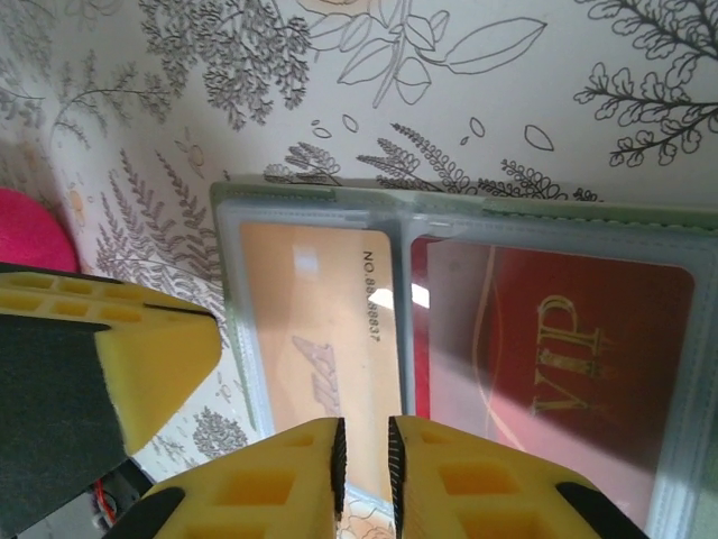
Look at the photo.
how much further forward from the jaw tips to the pale gold credit card at pixel (320, 281)
5.0 centimeters.
camera view, up or down, to get the fingers pointed at the pale gold credit card at pixel (320, 281)
Up.
Looking at this frame, should the TCP go left to align with the pale gold credit card at pixel (320, 281)?
Yes.
